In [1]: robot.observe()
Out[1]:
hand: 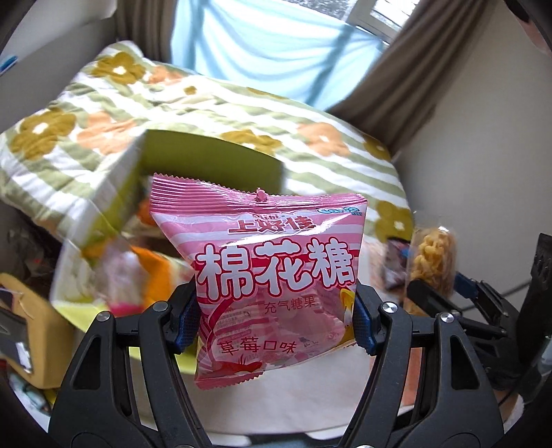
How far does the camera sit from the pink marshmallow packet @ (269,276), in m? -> Around 0.079 m
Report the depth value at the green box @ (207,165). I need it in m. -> Around 0.352 m
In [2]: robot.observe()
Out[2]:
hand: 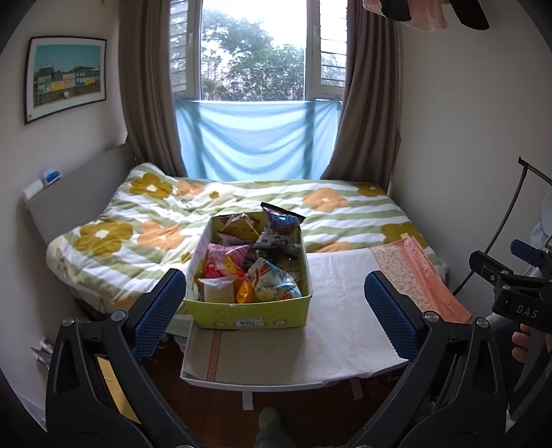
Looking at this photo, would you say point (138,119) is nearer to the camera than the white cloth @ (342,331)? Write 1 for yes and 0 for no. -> 0
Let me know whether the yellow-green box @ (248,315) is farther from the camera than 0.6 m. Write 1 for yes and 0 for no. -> 0
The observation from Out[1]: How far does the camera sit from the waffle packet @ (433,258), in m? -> Around 0.133 m
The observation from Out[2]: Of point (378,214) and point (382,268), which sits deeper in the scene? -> Point (378,214)
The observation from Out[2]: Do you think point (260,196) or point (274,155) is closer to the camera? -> Point (260,196)
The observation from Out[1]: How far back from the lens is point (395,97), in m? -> Around 1.073 m
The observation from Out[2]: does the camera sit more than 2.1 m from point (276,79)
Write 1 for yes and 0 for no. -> 0
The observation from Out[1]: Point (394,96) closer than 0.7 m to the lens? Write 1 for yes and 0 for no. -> 0
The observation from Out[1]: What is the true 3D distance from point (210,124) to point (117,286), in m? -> Around 0.770 m
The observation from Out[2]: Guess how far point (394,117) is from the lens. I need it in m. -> Around 1.349 m
